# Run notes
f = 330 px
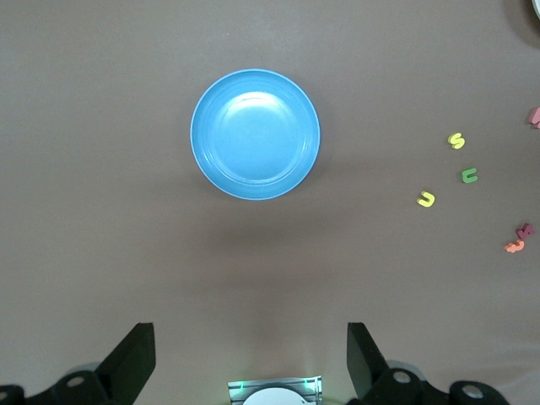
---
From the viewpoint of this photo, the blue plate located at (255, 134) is 515 millimeters away.
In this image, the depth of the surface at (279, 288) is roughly 607 millimeters.
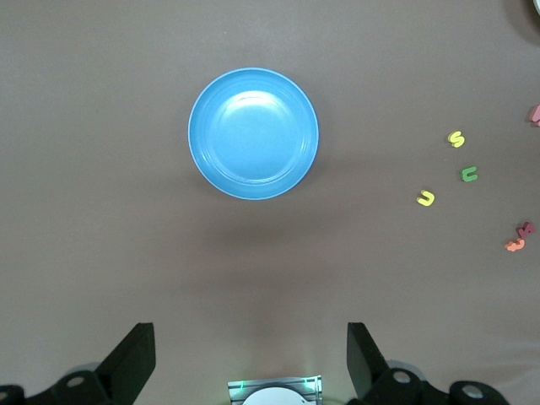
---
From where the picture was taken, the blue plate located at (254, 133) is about 512 millimeters away.
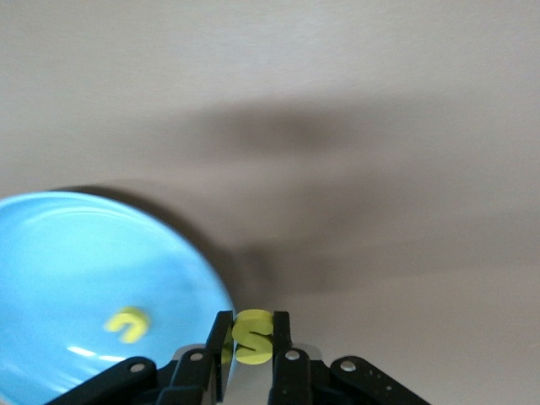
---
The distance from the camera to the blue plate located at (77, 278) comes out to 226 millimeters.
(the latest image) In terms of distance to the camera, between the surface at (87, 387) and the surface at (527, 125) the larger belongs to the surface at (527, 125).
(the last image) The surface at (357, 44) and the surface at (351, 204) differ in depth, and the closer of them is the surface at (357, 44).
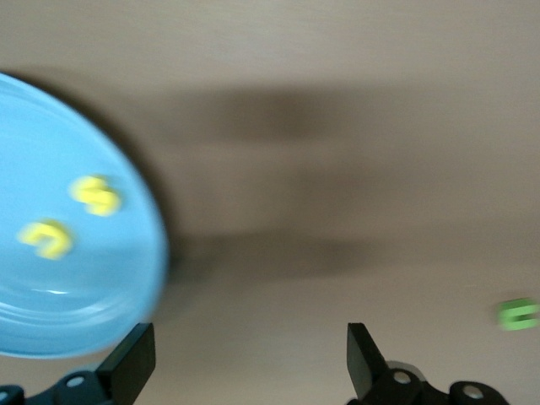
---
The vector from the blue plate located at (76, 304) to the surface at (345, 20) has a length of 256 millimeters.
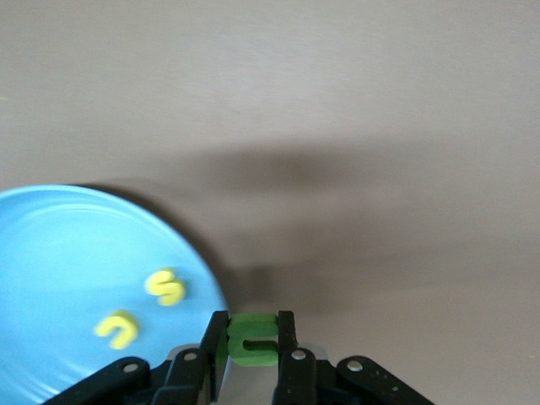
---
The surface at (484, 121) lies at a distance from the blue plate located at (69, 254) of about 279 millimeters.
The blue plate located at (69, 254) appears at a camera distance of 217 millimeters.
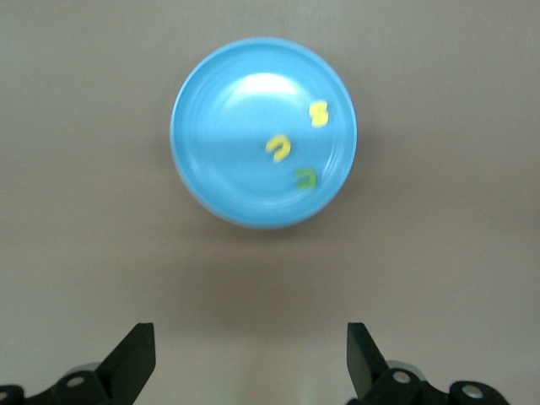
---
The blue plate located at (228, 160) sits 372 millimeters from the camera.
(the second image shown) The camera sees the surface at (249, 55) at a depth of 481 millimeters.
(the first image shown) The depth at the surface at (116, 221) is 558 millimeters.
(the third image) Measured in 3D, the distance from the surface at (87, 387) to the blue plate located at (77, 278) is 151 millimeters.
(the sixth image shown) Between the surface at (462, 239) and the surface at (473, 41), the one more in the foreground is the surface at (473, 41).
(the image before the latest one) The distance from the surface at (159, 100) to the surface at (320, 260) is 144 millimeters.
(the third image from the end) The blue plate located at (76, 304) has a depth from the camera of 236 millimeters.
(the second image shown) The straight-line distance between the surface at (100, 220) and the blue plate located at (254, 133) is 302 millimeters.
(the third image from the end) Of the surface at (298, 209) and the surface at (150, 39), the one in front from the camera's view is the surface at (150, 39).
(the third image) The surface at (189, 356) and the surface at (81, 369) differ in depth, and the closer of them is the surface at (189, 356).
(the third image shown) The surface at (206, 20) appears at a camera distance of 174 millimeters.
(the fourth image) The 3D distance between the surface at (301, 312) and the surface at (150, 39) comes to 206 millimeters.
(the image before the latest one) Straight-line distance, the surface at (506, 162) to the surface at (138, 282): 250 millimeters.
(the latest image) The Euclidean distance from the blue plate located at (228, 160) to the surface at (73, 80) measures 187 millimeters.
